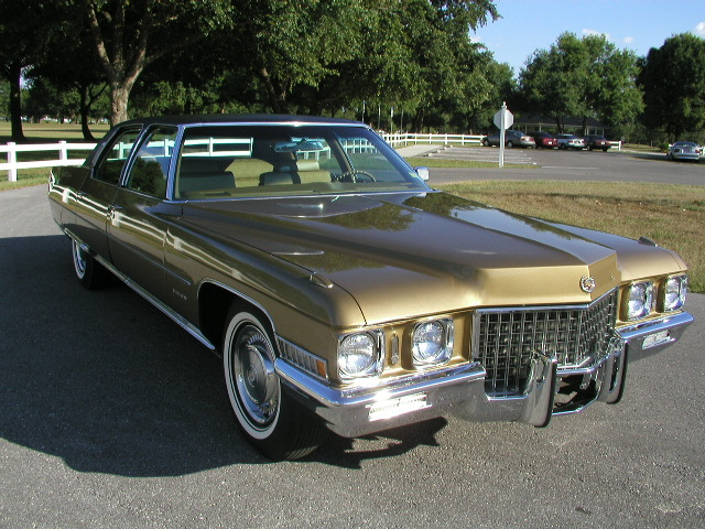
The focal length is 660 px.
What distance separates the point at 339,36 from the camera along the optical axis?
21.1 m

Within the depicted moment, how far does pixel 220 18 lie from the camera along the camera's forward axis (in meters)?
17.4

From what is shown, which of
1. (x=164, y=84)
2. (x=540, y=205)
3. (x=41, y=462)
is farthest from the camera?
(x=164, y=84)

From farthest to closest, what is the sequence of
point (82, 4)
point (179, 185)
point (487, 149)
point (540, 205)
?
point (487, 149) > point (82, 4) > point (540, 205) > point (179, 185)

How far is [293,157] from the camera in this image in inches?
172

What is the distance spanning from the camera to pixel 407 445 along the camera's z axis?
319cm

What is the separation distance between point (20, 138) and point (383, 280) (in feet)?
129

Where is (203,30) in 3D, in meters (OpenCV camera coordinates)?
(-4.02, -6.30, 17.89)

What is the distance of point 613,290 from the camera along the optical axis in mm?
3012

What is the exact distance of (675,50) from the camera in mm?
63594

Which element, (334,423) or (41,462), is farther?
(41,462)

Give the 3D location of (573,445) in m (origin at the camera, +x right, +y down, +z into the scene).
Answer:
(1.07, 0.88, 3.23)

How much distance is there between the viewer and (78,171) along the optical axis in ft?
19.1

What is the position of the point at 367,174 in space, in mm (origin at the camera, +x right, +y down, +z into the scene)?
(101, -610, 4512)

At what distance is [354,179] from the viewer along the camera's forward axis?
4426 mm

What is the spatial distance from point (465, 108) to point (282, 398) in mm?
51610

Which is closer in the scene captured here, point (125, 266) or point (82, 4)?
point (125, 266)

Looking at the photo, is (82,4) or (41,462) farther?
(82,4)

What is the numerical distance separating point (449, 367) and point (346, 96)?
3047 cm

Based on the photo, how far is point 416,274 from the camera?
2.70 metres

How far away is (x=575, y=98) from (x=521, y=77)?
7.77m

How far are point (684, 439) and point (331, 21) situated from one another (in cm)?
1885

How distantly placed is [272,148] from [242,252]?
147cm
